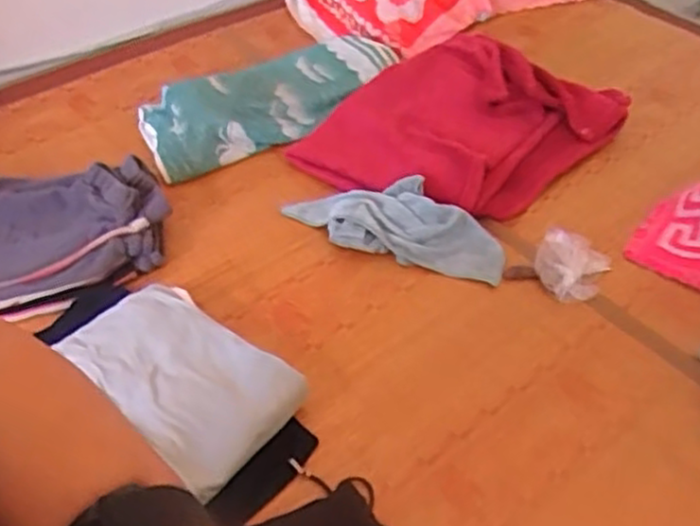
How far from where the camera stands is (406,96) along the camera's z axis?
1.207 m

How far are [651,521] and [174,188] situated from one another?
0.772 meters

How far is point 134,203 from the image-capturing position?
3.129ft

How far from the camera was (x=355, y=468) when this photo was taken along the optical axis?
30.80 inches

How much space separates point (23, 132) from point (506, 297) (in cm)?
81.2

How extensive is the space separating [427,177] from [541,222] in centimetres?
17.4

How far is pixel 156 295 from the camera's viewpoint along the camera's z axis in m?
0.871

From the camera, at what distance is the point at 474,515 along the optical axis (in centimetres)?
74.2

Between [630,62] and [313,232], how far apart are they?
72.2cm

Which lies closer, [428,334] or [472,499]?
[472,499]

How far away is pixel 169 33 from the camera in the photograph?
1399 mm

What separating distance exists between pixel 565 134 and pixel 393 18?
0.442 m

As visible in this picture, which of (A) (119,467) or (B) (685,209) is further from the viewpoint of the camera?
(B) (685,209)

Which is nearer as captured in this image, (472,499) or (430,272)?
(472,499)

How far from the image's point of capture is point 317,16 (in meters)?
1.447

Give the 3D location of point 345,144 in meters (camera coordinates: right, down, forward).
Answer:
(-0.007, -0.182, 1.126)

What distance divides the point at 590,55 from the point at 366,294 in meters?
0.716

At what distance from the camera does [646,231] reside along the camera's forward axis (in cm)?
102.0

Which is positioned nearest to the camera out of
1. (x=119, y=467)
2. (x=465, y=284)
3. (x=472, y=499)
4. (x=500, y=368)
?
(x=119, y=467)

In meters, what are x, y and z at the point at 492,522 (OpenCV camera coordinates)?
(0.143, 0.260, 0.736)

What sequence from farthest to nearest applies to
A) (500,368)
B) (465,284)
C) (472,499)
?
(465,284)
(500,368)
(472,499)

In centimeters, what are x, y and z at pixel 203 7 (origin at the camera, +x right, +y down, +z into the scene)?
(-28.5, -49.9, 143.2)

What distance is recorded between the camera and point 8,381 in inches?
12.46
